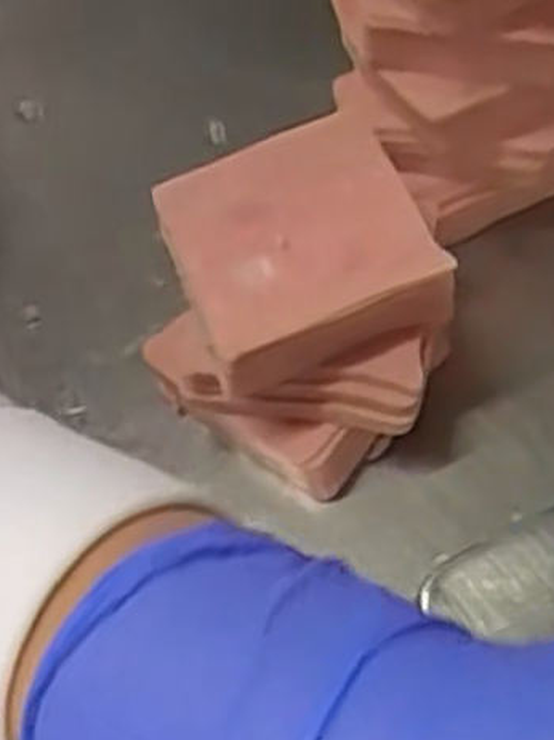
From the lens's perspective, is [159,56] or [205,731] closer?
[205,731]

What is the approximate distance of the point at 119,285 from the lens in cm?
66.8

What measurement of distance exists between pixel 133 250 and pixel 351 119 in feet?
0.714

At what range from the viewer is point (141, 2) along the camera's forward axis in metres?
0.656

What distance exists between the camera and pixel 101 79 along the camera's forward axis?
632 millimetres

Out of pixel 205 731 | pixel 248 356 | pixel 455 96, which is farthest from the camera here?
pixel 455 96

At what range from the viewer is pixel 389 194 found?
0.447m

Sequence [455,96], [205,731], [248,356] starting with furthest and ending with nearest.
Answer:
[455,96]
[248,356]
[205,731]

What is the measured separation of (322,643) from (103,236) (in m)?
0.513

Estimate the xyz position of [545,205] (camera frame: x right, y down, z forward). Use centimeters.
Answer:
(13.1, -8.0, 56.3)

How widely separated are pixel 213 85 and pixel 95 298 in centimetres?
14.1

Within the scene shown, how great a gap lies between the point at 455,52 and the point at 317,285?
120 mm

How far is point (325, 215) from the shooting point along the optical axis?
45.2 centimetres

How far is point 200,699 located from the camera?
6.42 inches

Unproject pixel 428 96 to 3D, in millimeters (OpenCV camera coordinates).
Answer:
(64, -116, 492)

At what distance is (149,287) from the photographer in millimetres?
670

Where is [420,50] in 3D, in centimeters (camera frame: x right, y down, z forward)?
(5.9, -13.2, 47.9)

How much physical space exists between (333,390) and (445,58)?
14.6 cm

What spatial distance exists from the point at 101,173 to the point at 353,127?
0.663 ft

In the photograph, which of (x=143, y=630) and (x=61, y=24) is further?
(x=61, y=24)

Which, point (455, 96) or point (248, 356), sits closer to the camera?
point (248, 356)

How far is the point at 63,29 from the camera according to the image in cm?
65.3

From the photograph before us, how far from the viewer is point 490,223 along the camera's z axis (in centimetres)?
54.2
